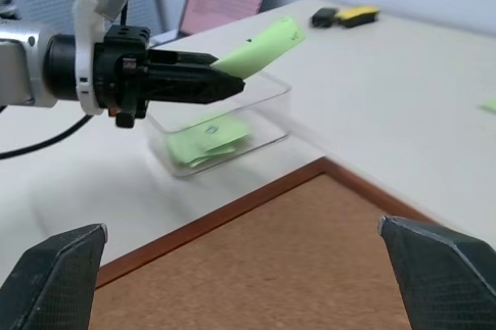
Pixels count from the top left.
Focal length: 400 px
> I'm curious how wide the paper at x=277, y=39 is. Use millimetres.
Approx. 21 mm.
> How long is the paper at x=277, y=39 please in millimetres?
Approx. 59 mm.
